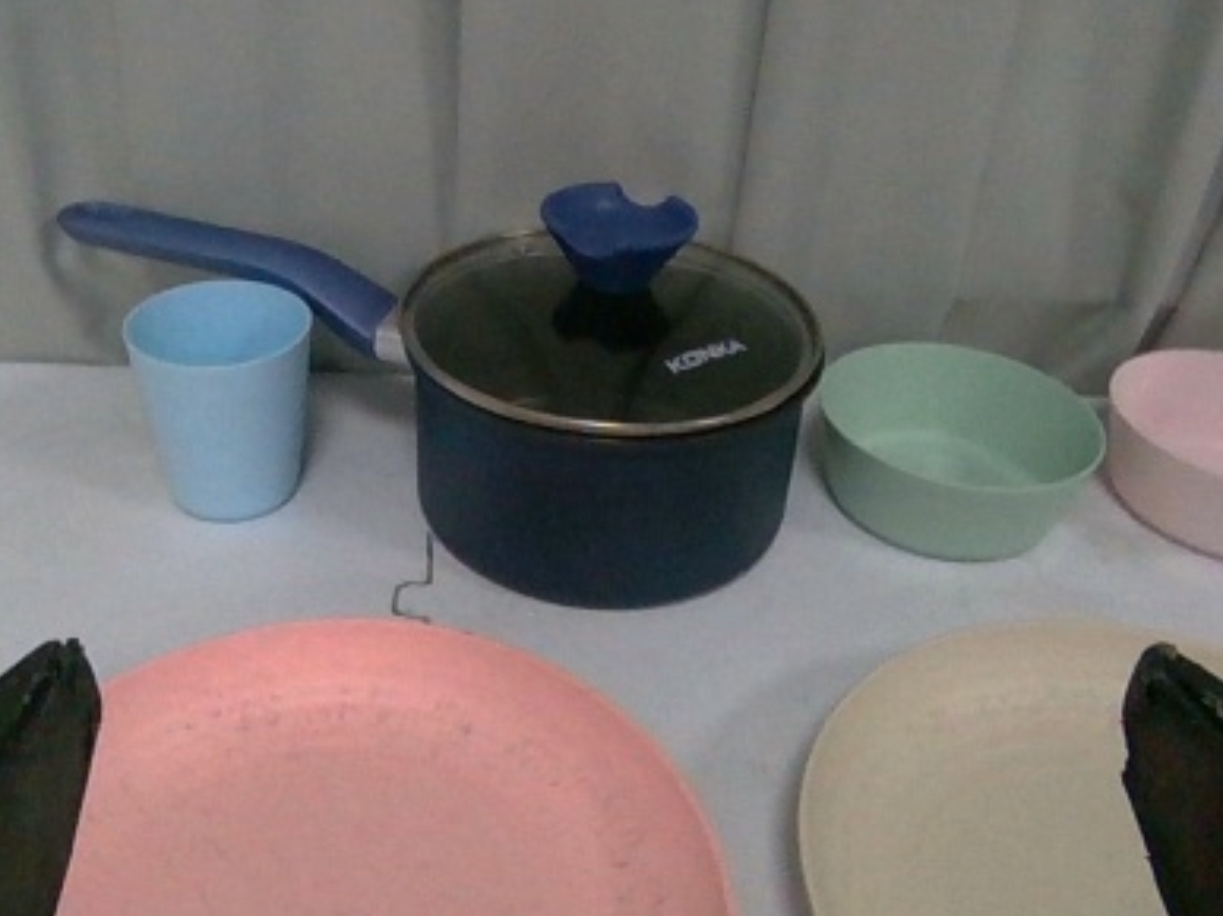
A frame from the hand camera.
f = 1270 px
I need the length of the cup. Give it in centimeters. Return JSON. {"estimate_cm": 10.3}
How much jaw opening does the cup require, in centimeters? Return JSON. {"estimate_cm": 6.5}
Length of the straight line joining the cup located at (213, 323) and the green bowl located at (959, 450), in centimeters? Return JSON. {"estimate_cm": 35.2}
How wide is the green bowl, so I know how far to open the claw, in centimeters? Return JSON. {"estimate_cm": 11.8}
Figure out whether the green bowl or the pink plate located at (396, 882) is nearer the camera. Return JSON. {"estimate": "pink plate"}
